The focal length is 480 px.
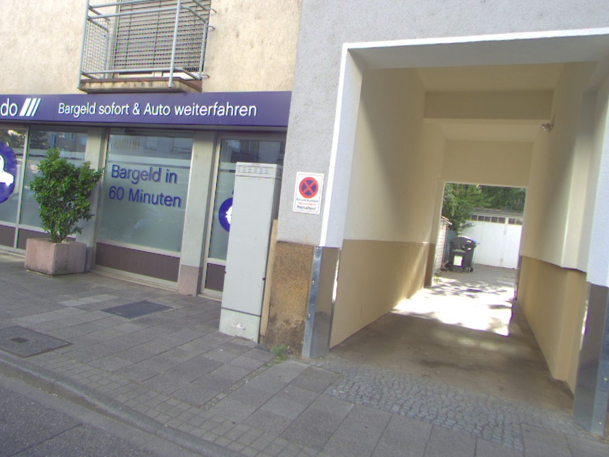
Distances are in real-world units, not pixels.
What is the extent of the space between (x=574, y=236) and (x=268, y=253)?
11.0 ft

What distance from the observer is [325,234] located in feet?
16.2

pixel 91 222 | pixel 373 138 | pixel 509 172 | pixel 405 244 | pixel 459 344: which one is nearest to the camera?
pixel 373 138

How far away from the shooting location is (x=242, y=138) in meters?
6.93

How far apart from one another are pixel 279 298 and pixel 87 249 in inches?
176

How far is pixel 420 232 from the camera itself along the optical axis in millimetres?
11434

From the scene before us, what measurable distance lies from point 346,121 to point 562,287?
134 inches

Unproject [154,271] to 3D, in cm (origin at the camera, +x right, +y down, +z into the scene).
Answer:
(-240, 67, 740)

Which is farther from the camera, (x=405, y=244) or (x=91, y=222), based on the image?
(x=405, y=244)

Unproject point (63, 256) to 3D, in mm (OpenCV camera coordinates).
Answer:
(-3795, 422, 7108)

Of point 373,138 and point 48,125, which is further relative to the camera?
point 48,125

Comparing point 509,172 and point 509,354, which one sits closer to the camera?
point 509,354

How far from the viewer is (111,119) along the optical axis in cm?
712

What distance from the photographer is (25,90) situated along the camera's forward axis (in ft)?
27.8

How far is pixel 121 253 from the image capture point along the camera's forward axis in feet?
25.2

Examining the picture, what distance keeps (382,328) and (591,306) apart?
106 inches

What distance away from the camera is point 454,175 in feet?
47.3

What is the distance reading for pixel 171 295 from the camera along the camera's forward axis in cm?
700

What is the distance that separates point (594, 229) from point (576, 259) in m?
0.82

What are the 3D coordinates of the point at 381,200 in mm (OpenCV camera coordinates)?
(1097, -399, 7126)

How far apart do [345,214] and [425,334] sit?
2786mm

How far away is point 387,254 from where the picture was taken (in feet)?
26.2

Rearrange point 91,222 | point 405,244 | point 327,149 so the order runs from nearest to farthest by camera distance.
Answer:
point 327,149 < point 91,222 < point 405,244
